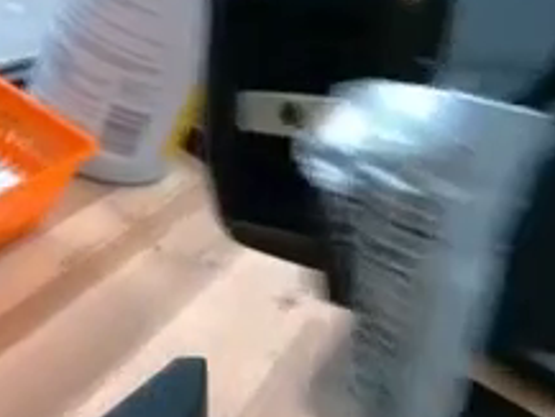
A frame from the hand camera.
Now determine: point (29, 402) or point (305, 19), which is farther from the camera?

point (29, 402)

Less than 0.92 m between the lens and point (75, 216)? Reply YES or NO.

YES

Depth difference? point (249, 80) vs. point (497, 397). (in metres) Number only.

0.094

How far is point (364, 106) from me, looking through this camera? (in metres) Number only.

0.085

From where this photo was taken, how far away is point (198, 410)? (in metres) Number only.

0.090

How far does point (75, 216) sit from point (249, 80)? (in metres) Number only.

0.324

